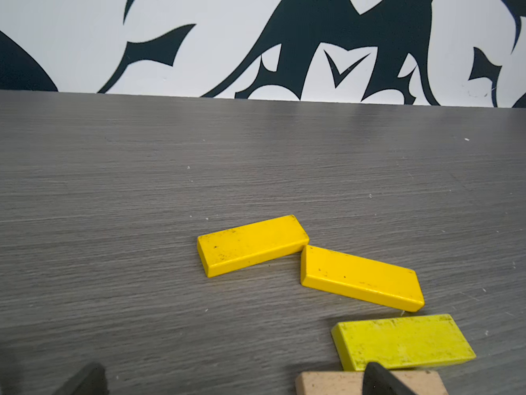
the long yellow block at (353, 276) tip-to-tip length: 9.3 cm.
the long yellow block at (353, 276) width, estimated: 3.2 cm.
